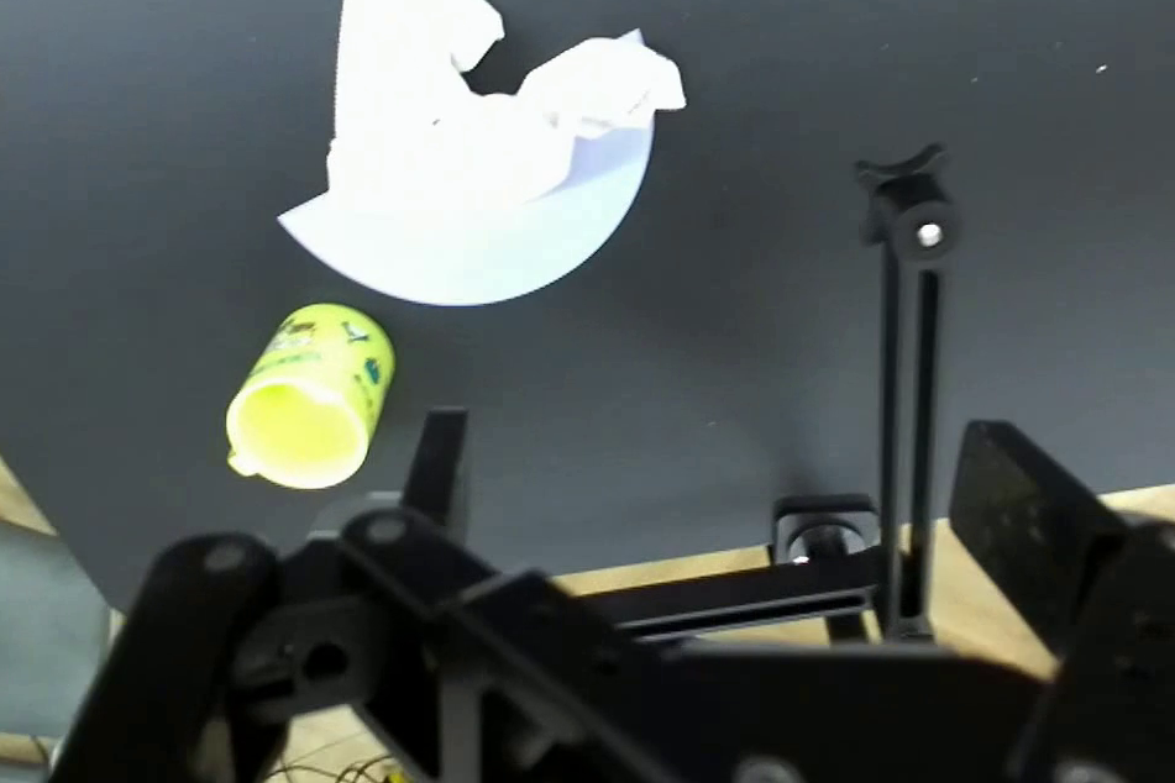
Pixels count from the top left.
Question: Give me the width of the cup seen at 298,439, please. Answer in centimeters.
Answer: 8.4 cm

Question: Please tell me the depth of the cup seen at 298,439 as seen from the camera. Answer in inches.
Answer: 23.7 in

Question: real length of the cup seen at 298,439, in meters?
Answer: 0.125 m

